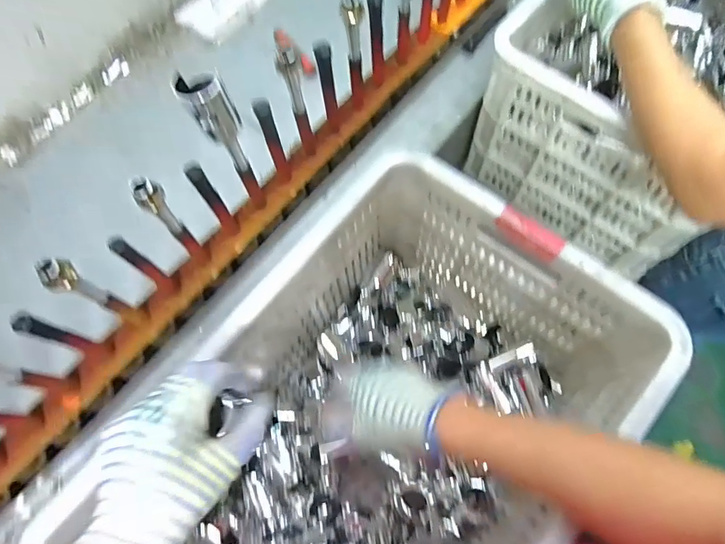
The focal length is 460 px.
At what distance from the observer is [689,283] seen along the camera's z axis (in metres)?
0.656

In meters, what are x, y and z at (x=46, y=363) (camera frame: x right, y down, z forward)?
(-0.397, 0.114, 0.579)

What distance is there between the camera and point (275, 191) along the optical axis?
1.987 ft

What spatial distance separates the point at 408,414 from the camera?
16.38 inches

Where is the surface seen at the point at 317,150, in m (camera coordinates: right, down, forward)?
(-0.062, -0.168, 0.633)

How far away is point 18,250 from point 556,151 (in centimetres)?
73.8

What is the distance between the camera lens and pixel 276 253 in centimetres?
62.0

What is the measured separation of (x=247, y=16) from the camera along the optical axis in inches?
29.68

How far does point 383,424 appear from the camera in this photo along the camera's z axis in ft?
1.424

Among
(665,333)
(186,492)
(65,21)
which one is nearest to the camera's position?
(186,492)

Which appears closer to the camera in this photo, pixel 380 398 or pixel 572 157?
pixel 380 398

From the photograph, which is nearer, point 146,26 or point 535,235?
point 535,235

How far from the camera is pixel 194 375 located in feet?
1.117

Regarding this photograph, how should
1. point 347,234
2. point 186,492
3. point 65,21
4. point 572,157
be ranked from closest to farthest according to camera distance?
point 186,492, point 347,234, point 572,157, point 65,21

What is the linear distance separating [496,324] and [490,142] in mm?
278

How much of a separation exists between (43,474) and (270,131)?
0.461 metres

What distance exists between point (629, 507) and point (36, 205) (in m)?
0.756

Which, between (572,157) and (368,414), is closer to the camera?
(368,414)

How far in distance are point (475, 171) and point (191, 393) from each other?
0.605m

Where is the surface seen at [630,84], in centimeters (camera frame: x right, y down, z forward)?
(28.4, -19.8, 47.9)

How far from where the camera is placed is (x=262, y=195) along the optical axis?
0.597 meters

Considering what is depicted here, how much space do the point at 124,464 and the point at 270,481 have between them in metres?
0.327

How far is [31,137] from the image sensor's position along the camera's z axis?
27.53 inches
